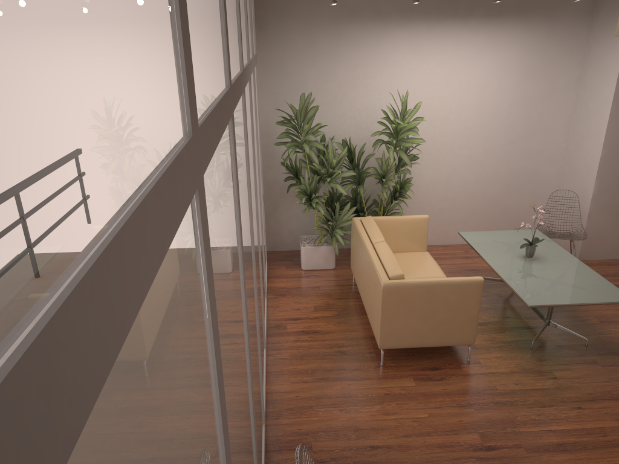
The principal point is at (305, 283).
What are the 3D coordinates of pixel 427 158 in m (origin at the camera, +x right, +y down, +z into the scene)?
(1.57, -1.61, 6.84)

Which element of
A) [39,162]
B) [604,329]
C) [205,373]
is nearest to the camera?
[39,162]

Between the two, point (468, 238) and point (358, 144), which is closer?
point (468, 238)

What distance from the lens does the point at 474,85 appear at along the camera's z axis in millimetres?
6497

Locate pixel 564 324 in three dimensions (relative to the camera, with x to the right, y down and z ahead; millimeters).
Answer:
(2587, 403, 5325)

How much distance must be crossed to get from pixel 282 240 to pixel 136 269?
6.66 metres

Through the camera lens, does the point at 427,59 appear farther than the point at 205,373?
Yes

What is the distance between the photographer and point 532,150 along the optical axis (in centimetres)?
688

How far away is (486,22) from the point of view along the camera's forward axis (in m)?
6.21

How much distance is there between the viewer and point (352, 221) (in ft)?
19.5

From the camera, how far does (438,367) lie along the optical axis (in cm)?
468

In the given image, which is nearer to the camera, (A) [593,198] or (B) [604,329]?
(B) [604,329]

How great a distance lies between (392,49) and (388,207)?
1837mm

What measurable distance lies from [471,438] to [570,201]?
4.38m

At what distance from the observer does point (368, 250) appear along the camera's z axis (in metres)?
5.06

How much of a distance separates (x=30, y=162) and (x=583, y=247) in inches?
290

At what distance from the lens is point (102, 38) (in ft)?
1.65

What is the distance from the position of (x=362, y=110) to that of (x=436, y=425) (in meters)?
4.09

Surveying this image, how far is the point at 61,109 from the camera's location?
400 mm

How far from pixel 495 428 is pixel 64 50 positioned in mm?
4066

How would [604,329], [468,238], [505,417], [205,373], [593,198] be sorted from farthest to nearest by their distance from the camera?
1. [593,198]
2. [468,238]
3. [604,329]
4. [505,417]
5. [205,373]

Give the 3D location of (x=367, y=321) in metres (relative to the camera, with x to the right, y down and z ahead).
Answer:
(0.63, 0.38, 5.44)

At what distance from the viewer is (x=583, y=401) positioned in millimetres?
4211
